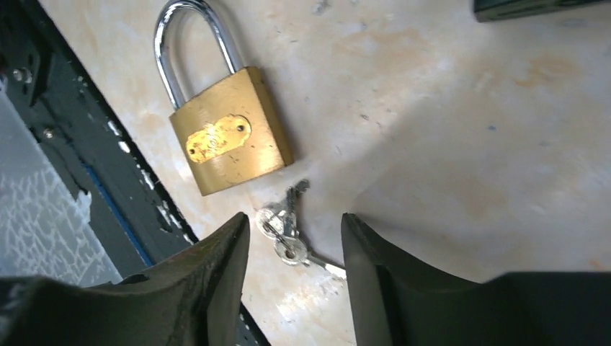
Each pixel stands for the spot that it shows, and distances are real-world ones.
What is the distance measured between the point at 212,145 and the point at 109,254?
20.5cm

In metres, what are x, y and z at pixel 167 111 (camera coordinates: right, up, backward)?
(-0.088, 0.041, -0.198)

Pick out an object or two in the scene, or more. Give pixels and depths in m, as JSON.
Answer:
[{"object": "brass padlock", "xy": [228, 142], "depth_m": 0.155}]

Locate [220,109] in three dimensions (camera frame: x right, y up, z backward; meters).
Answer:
(-0.042, 0.032, -0.152)

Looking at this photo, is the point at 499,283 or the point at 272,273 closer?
the point at 499,283

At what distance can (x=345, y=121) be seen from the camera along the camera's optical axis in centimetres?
13.9

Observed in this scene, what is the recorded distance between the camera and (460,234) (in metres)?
0.128

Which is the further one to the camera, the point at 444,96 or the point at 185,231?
the point at 185,231

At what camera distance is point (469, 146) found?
0.116 m

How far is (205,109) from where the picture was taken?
0.510 feet

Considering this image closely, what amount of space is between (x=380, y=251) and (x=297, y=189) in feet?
0.244

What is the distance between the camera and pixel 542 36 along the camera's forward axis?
0.318ft

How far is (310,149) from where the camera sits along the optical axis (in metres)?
0.152

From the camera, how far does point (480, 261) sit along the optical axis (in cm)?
12.7

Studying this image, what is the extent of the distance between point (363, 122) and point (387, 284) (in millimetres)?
78

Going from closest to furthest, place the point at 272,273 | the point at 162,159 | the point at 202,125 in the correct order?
the point at 202,125 → the point at 272,273 → the point at 162,159

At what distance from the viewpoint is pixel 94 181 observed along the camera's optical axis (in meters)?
0.263

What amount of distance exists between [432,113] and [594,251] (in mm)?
73
